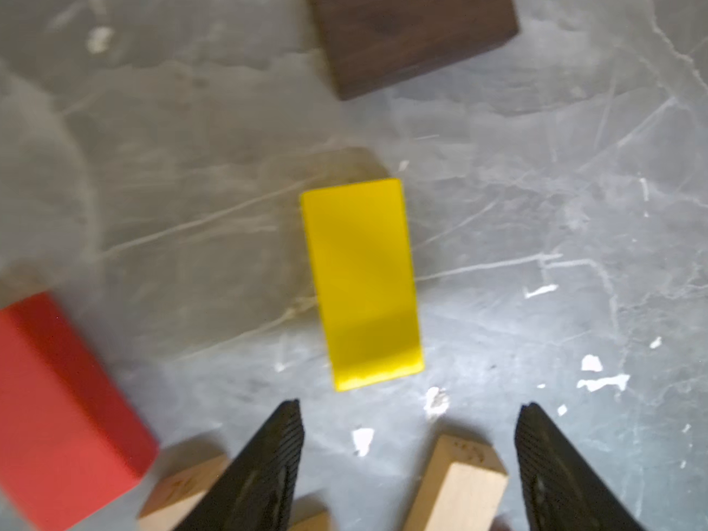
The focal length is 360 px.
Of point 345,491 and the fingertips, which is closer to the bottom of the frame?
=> point 345,491
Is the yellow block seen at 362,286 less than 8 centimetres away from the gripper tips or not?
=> yep
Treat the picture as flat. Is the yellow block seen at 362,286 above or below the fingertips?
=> above
